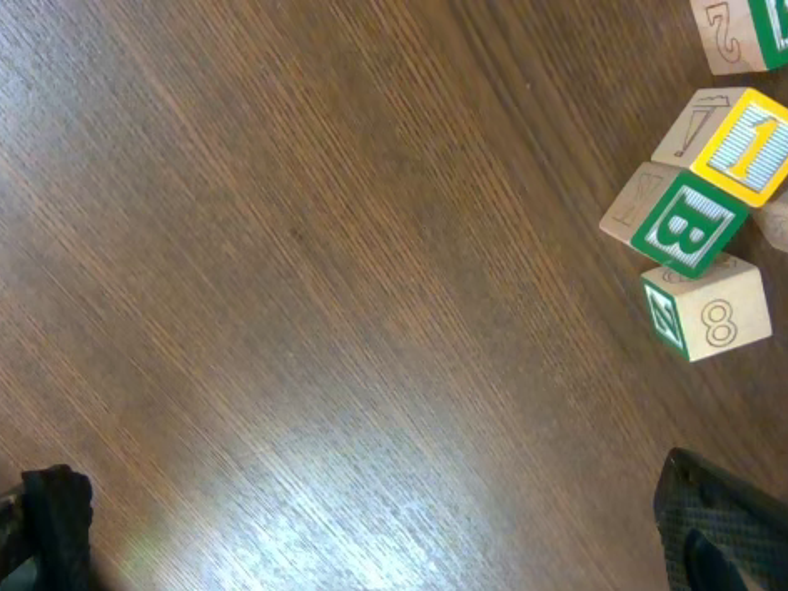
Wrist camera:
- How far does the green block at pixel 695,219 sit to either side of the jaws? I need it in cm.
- For the green block at pixel 695,219: 12 cm to the right.
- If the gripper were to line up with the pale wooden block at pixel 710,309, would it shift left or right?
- Right for the pale wooden block at pixel 710,309.
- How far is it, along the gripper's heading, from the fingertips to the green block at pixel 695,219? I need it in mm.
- That'd be 111 mm.
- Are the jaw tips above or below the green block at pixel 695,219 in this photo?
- In the photo, the jaw tips are below the green block at pixel 695,219.
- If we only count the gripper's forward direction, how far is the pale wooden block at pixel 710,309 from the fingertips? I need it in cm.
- Around 11 cm to go.
